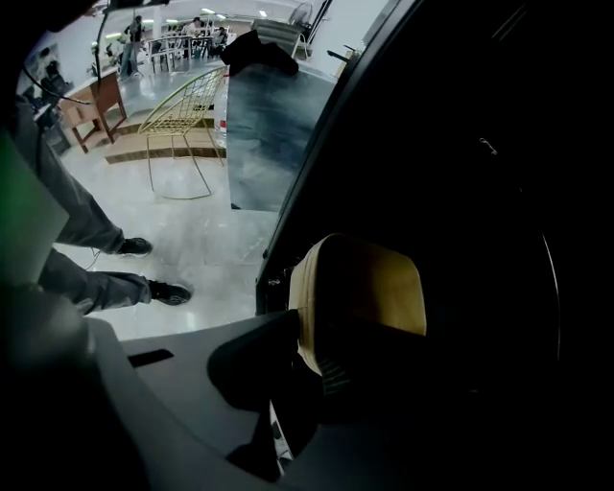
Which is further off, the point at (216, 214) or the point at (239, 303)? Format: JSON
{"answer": "point at (216, 214)"}
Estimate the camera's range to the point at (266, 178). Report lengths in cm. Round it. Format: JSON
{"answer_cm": 69}
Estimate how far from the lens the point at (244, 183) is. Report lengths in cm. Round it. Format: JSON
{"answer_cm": 69}
